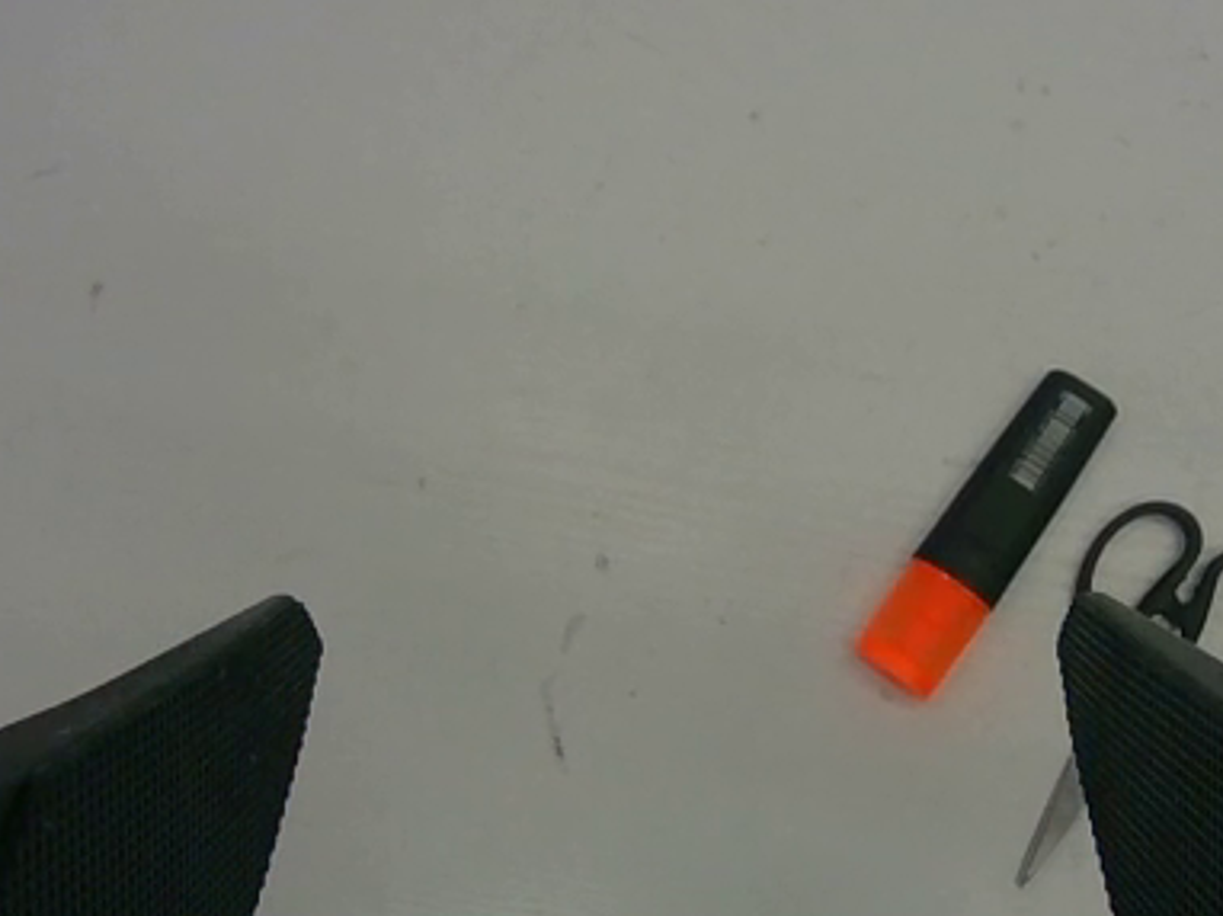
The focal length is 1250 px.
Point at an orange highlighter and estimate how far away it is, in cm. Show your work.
Position in the image: (946, 597)
Opposite edges: (889, 676), (1085, 383)
Size in the image = √((1085 − 889)² + (676 − 383)²) = 353 px
Real size ≈ 10.4 cm
Distance from the camera = focal length × real size ÷ size in the image = 1250 × 10.4 ÷ 353 = 36.8 cm
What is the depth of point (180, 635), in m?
0.376
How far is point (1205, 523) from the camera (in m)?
0.367
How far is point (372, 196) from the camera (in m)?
0.407
